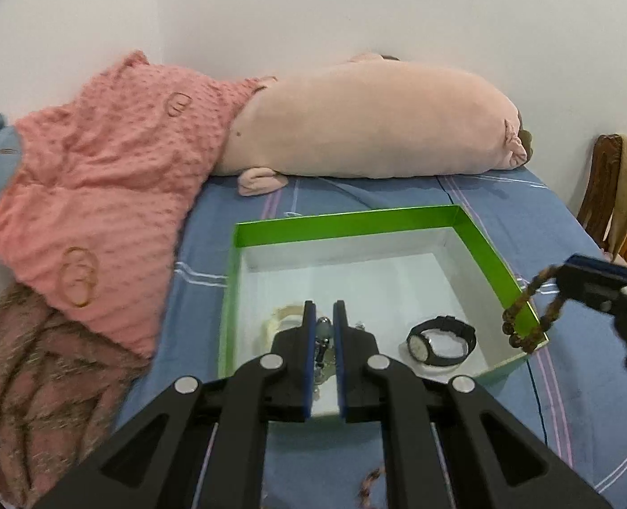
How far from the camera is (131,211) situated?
0.29m

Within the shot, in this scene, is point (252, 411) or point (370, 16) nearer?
point (252, 411)

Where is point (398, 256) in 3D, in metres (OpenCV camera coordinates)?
(0.110, 0.003, 0.345)

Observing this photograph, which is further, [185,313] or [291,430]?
[185,313]

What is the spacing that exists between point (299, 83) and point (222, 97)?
0.15m

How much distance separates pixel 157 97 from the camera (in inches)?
13.75

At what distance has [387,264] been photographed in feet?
1.11

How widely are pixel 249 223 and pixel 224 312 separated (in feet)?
0.37

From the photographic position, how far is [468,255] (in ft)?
0.98

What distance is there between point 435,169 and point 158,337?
0.50m

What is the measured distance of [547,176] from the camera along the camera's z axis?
70.3cm

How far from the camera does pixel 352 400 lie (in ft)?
0.22

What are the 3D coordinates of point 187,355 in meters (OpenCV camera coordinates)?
(-0.134, 0.109, 0.257)

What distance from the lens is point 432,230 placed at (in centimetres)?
32.9

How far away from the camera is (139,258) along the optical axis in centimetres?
26.3

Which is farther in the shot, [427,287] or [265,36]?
[265,36]

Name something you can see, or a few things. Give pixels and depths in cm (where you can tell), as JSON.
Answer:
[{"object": "green box", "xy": [479, 241], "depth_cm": 27.4}, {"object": "brown bead bracelet", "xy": [529, 313]}]

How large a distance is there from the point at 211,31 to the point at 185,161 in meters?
0.40
